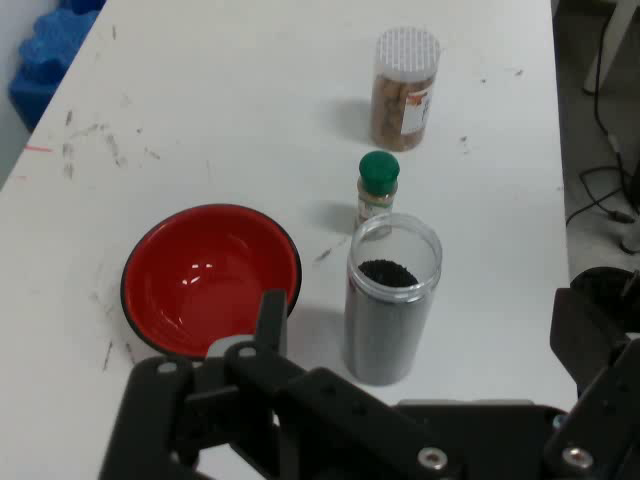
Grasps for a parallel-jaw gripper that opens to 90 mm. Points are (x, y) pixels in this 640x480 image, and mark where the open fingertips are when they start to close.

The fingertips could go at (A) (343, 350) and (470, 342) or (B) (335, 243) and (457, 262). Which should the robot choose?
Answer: B

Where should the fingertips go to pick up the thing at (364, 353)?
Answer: [[333, 261], [455, 283]]

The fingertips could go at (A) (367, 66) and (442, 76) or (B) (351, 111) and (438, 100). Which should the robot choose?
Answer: A

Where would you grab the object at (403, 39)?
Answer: [[364, 67], [446, 76]]

